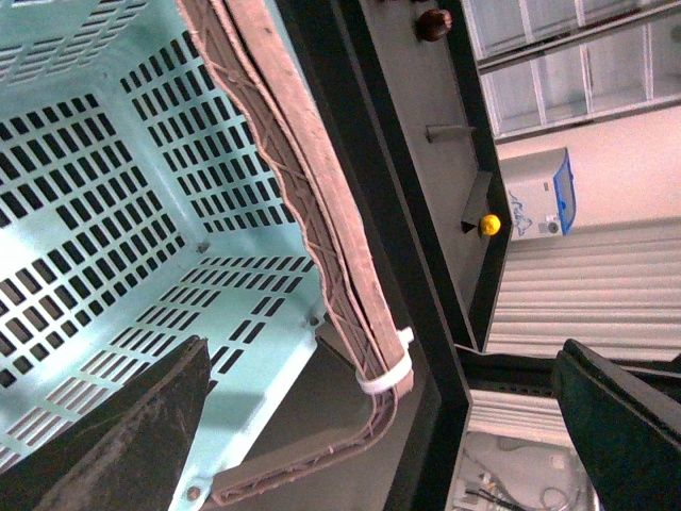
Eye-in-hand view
Prompt: Depth reading at the surface at [103, 195]?
1. 64.3 cm
2. 39.1 cm
Response: 2

Prompt: camera to the surface at [279, 76] distance pls
1. 13.6 cm
2. 6.7 cm
3. 4.7 cm
4. 9.6 cm
Response: 1

Prompt: Measured from the camera, is the surface at [471, 341] farther than the surface at [242, 93]?
1. Yes
2. No
Response: 1

Prompt: What's the distance from my viewpoint to the surface at [243, 421]?
1. 16.4 cm
2. 25.5 cm
3. 10.6 cm
Response: 2

